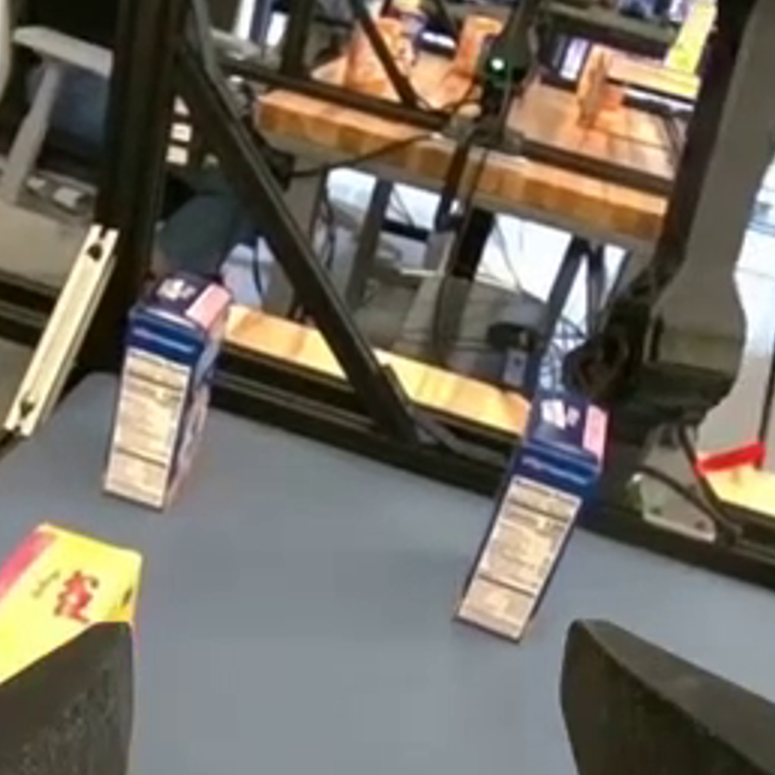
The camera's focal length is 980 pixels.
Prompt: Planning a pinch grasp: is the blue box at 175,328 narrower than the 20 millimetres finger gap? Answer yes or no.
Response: no

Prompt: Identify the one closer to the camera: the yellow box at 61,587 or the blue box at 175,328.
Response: the yellow box

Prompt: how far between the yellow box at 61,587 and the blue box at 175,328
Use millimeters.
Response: 223 millimetres

